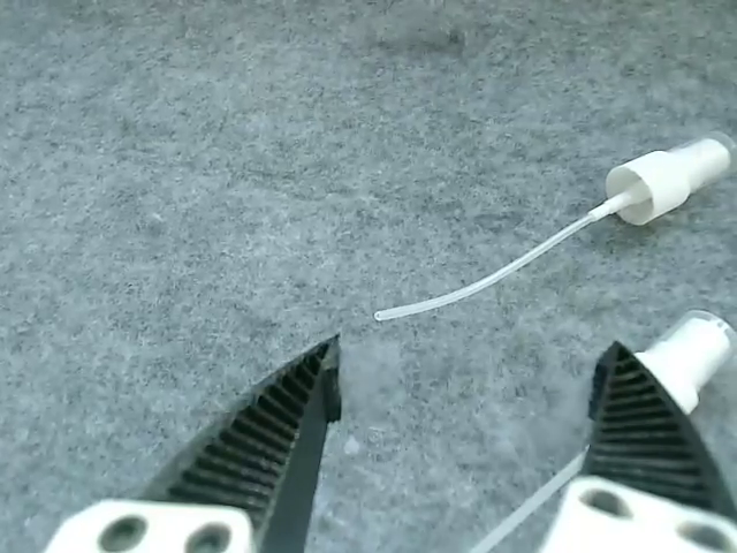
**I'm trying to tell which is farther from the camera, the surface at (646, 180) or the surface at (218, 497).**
The surface at (646, 180)

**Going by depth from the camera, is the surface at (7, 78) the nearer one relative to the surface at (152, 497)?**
No

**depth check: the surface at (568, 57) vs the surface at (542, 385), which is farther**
The surface at (568, 57)

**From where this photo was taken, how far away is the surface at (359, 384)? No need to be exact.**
Roughly 18 cm

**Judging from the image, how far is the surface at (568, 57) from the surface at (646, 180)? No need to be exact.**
Roughly 9 cm

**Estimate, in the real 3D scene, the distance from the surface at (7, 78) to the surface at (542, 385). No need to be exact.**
Roughly 31 cm

